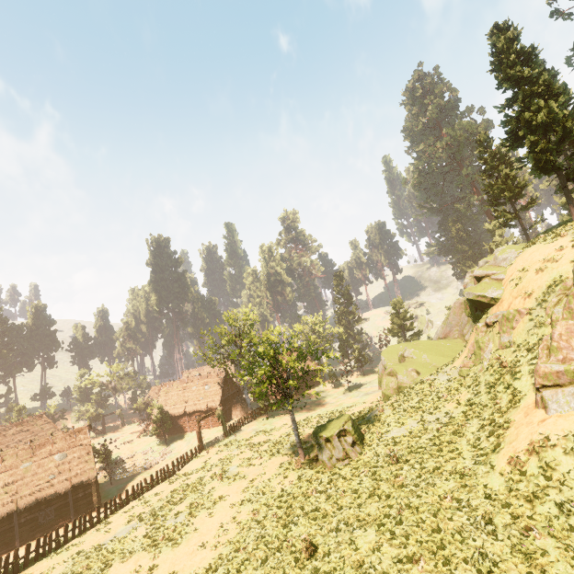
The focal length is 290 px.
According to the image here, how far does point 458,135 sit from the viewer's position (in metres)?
61.1

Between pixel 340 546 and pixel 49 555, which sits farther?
pixel 49 555

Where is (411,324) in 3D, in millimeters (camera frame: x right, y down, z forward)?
(23022, 6933, 54538)

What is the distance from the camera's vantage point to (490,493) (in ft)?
37.2

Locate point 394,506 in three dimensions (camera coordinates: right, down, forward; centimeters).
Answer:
(476, 978, 1314)

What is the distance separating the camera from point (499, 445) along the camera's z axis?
12941mm

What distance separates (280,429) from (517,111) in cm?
3680

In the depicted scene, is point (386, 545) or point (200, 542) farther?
point (200, 542)

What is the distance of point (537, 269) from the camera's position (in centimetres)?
1851

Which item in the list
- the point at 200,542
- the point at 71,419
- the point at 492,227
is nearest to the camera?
the point at 200,542

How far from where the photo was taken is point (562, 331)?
13.7 m

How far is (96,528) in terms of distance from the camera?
22.8 meters

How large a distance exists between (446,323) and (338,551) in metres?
35.8

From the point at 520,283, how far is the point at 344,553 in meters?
18.5

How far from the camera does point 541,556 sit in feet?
27.9

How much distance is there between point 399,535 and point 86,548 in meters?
21.5

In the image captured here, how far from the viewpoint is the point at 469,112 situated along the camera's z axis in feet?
226

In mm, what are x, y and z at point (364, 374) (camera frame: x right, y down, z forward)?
(15136, 17187, 57534)

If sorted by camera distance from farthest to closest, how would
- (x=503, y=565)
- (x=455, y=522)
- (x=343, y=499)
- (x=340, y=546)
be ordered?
(x=343, y=499), (x=340, y=546), (x=455, y=522), (x=503, y=565)

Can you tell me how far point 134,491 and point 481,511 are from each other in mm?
27961

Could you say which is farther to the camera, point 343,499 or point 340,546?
point 343,499

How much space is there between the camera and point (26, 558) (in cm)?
1907

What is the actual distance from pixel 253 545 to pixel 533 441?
1420cm
